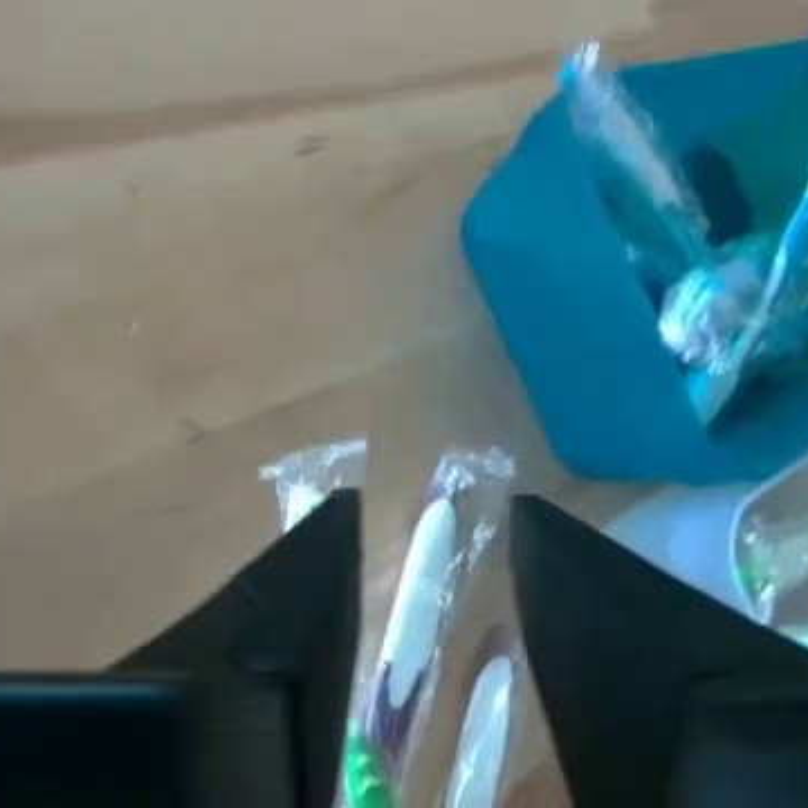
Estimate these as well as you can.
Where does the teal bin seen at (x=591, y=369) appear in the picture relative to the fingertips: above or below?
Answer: The teal bin seen at (x=591, y=369) appears above the fingertips in the picture.
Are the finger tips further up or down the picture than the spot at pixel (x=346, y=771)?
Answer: The finger tips are further up in the picture.
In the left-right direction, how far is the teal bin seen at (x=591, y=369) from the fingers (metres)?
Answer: For the teal bin seen at (x=591, y=369): 0.056 m to the right.
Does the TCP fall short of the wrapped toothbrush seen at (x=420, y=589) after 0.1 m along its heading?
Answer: No.
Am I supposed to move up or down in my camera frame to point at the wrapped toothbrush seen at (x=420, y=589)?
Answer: Needs to go down.
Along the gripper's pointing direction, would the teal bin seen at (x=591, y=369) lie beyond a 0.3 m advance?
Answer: No.
